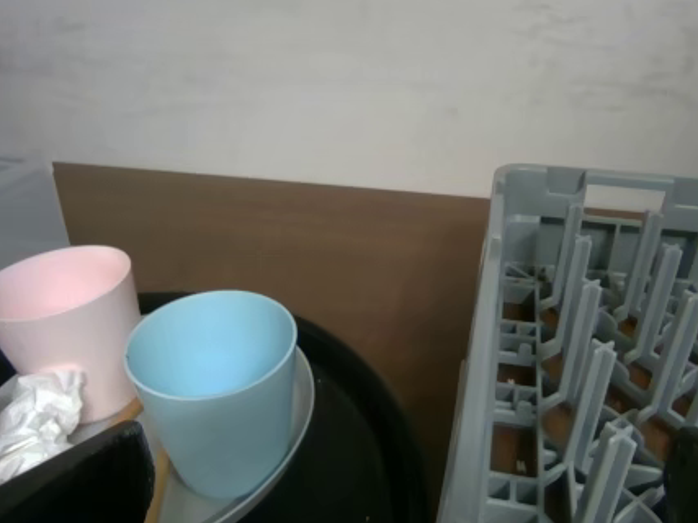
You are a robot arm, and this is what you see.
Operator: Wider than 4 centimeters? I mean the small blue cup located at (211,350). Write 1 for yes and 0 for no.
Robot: 1
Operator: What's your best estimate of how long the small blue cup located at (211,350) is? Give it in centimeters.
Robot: My estimate is 10 centimeters.
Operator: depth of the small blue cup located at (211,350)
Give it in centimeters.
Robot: About 28 centimeters from the camera.
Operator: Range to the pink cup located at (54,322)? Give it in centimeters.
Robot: About 26 centimeters.
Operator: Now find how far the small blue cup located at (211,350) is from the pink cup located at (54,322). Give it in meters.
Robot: They're about 0.08 meters apart.
